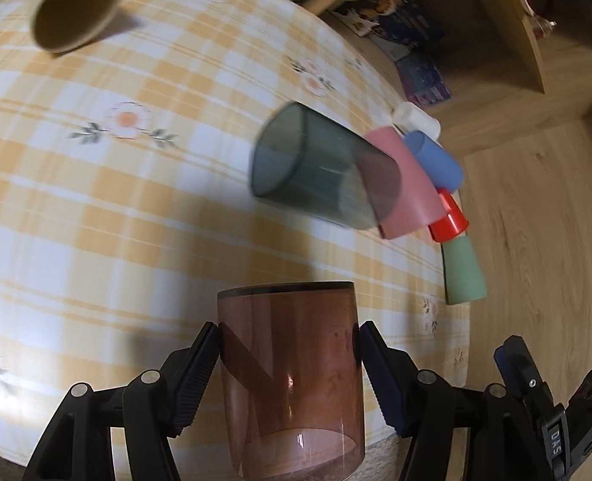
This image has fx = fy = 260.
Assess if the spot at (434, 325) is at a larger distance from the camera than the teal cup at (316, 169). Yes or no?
Yes.
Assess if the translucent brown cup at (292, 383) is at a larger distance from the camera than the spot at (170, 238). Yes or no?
No.
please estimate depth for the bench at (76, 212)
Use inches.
4.0
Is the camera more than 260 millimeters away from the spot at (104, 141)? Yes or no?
No.
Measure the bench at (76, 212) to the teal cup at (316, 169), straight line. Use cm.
13.4
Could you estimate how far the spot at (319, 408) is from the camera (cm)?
8.3
